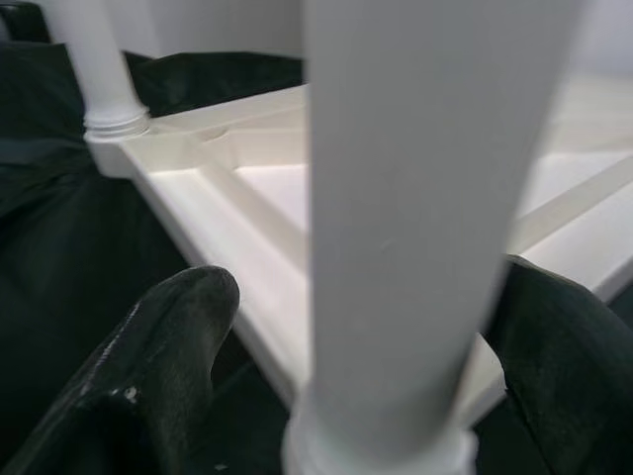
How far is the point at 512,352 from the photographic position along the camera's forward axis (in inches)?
2.98

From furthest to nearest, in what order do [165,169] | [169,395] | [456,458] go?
[165,169] → [456,458] → [169,395]

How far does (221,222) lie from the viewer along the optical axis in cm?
21.9

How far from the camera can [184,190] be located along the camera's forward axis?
0.252m

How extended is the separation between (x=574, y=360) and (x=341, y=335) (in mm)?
38

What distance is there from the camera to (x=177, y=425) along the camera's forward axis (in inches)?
2.52

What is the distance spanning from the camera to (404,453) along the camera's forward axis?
85mm

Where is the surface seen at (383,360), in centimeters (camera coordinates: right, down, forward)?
(1.2, 2.3, 7.2)

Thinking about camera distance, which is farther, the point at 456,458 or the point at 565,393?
the point at 456,458

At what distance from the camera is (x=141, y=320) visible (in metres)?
0.067

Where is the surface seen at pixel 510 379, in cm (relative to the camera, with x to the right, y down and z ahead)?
(3.7, 2.8, 7.7)

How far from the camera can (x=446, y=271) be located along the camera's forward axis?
63 millimetres

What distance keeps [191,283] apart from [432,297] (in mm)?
46

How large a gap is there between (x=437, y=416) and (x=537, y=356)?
25mm

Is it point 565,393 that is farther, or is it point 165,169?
point 165,169

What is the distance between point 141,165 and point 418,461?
0.822 ft

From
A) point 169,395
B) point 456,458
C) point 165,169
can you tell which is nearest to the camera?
point 169,395

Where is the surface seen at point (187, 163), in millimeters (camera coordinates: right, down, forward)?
(-91, -48, 280)

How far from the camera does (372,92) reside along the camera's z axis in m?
0.054

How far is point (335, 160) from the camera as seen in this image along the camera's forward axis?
0.062 meters

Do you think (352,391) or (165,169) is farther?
(165,169)

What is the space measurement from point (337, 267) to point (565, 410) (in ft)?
0.141
